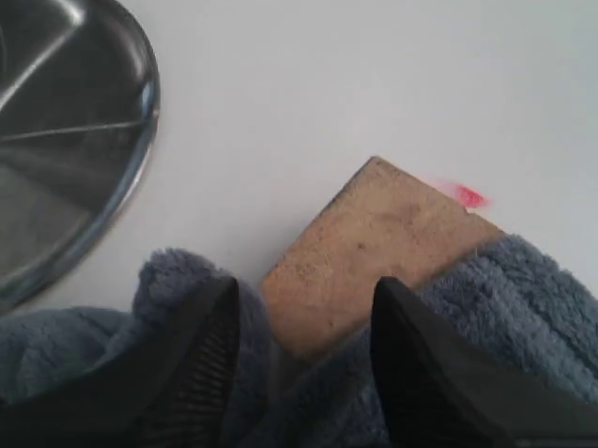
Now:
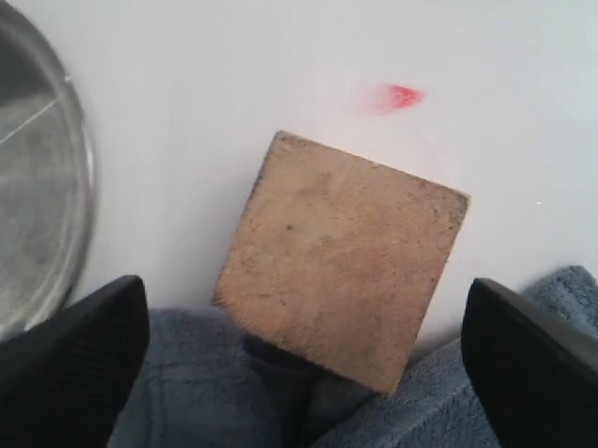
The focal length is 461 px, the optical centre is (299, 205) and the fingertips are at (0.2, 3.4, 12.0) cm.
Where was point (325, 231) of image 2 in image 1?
[398, 261]
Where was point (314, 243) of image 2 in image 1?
[383, 269]
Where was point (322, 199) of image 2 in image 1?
[404, 228]
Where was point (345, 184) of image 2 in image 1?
[433, 221]
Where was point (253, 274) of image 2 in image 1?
[305, 282]
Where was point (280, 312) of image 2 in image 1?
[323, 331]
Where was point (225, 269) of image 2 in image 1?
[278, 268]
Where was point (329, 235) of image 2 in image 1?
[403, 266]
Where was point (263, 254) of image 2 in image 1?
[323, 266]
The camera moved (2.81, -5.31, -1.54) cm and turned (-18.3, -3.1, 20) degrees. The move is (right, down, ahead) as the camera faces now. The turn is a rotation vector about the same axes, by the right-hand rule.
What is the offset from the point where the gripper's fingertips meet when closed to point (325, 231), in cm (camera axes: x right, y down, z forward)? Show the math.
Match in image 1: (398, 261)
Lens distortion: small
With the camera's turn undone = (398, 261) rotated by (18.3, 3.1, -20) degrees = (414, 71)
Shift in y = 71 − 231 = -160 px
Pixels from centre = 71 − 205 = -134 px
Depth = (focal length × move down − pixels from centre × move ahead) ÷ shift = (461 × (-5.31) − (-134) × (-1.54)) ÷ (-160) = (-2447.91 − 206.36) ÷ (-160) = -2654.27 ÷ (-160) = 16.6 cm
Right of the camera = (x − centre x) × depth ÷ focal length = (325 − 299) × 16.6 ÷ 461 = 0.9 cm
Down from the camera = (y − centre y) × depth ÷ focal length = (231 − 205) × 16.6 ÷ 461 = 0.9 cm
Offset = (right, down, depth) − fingertips = (0.9, 0.9, 16.6) − (0.2, 3.4, 12.0) = (0.7, -2.5, 4.6) cm
Between the fingers? no
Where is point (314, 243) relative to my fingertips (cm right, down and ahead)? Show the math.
Match in image 1: (383, 269)
Lens distortion: small
With the camera's turn undone = (383, 269) rotated by (18.3, 3.1, -20) degrees = (402, 85)
Shift in y = 85 − 243 = -158 px
Pixels from centre = 85 − 205 = -120 px
Depth = (focal length × move down − pixels from centre × move ahead) ÷ shift = (461 × (-5.31) − (-120) × (-1.54)) ÷ (-158) = (-2447.91 − 184.8) ÷ (-158) = -2632.71 ÷ (-158) = 16.7 cm
Right of the camera = (x − centre x) × depth ÷ focal length = (314 − 299) × 16.7 ÷ 461 = 0.5 cm
Down from the camera = (y − centre y) × depth ÷ focal length = (243 − 205) × 16.7 ÷ 461 = 1.4 cm
Offset = (right, down, depth) − fingertips = (0.5, 1.4, 16.7) − (0.2, 3.4, 12.0) = (0.3, -2.0, 4.7) cm
Between the fingers? no
